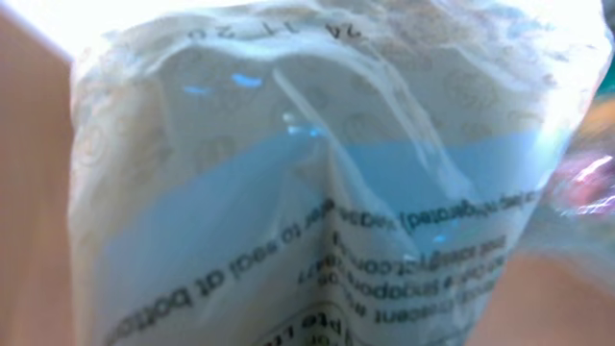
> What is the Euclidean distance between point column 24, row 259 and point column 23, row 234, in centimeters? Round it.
4 cm.
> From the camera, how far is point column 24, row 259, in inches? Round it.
19 in.
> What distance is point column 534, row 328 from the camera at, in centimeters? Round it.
37 cm.
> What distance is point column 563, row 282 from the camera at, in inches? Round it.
15 in.
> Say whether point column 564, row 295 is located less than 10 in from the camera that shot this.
No.
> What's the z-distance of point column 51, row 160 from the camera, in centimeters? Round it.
54 cm.
